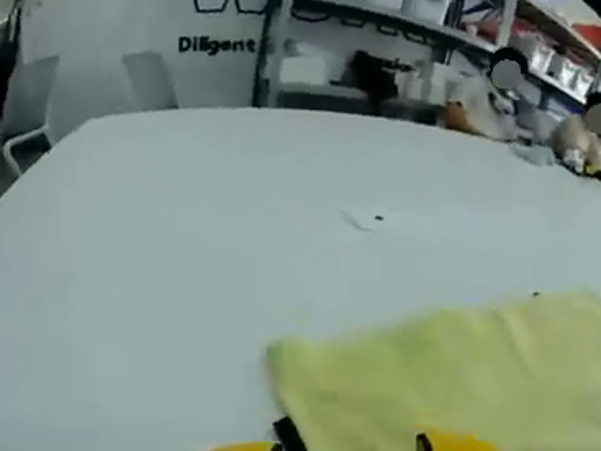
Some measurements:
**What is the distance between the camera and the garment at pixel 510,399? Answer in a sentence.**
The garment at pixel 510,399 is at a depth of 0.163 m.

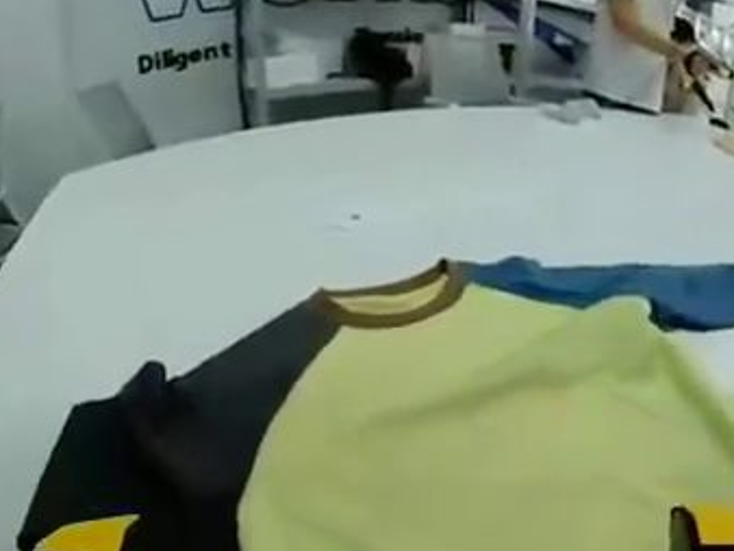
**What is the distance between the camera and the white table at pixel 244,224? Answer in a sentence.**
The white table at pixel 244,224 is at a depth of 0.531 m.

